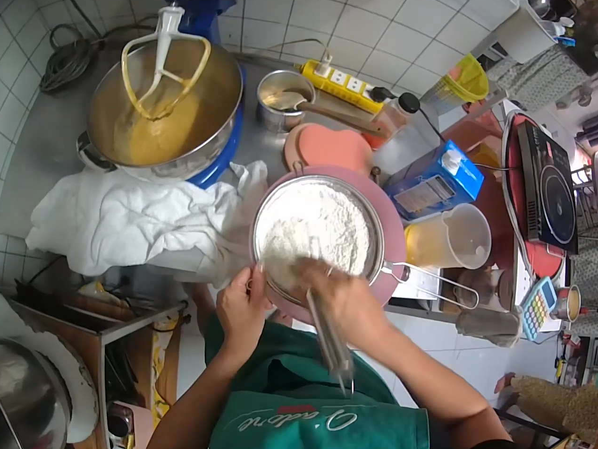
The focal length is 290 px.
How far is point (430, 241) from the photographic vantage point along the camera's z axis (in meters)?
0.54

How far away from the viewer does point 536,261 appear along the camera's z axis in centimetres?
58.5

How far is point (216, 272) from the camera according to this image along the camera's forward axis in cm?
48.3

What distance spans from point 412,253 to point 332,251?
0.19m

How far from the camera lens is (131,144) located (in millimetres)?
416

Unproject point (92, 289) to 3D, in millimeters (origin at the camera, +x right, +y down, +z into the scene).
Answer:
(-714, 201, 790)

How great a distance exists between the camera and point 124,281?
1.06 meters

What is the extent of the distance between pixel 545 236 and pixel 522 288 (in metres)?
0.15

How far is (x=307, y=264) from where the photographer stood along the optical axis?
0.34 m

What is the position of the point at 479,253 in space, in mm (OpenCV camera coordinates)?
(320, 46, 442)

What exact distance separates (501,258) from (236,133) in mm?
909

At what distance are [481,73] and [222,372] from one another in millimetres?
1820

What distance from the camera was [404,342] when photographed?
11.80 inches

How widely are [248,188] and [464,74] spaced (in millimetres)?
1576

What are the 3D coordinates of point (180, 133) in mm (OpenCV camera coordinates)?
(-200, -155, 443)

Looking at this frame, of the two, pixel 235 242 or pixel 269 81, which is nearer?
pixel 235 242

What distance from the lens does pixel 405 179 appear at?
19.52 inches

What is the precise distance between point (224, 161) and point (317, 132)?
0.18 metres

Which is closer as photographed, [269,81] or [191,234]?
[191,234]

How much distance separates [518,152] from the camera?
0.62 m
